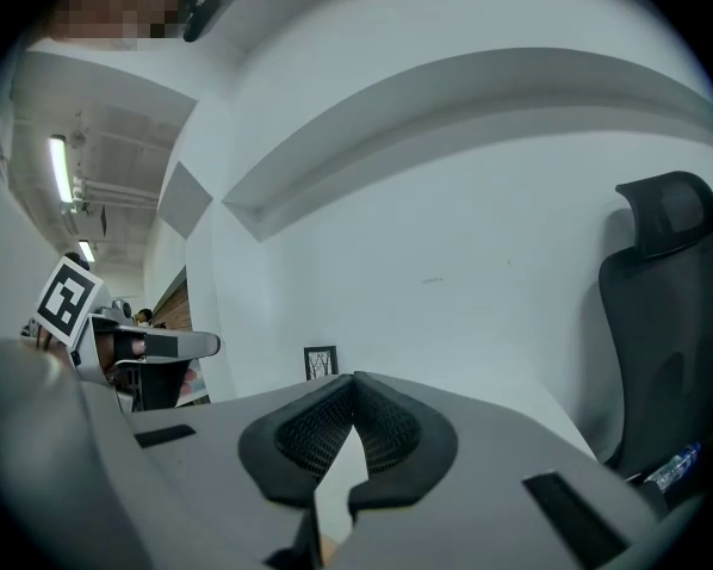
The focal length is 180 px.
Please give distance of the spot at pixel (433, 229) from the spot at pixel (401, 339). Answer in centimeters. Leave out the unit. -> 27.3
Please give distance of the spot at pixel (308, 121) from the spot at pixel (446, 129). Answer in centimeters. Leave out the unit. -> 35.1
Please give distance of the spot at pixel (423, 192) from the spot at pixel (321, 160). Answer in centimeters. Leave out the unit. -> 34.0
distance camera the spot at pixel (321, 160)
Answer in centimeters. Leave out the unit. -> 50.1
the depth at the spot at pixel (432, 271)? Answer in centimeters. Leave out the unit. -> 39.2
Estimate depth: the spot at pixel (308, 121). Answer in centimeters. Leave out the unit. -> 34.8
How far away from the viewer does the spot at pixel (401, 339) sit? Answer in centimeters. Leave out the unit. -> 42.7
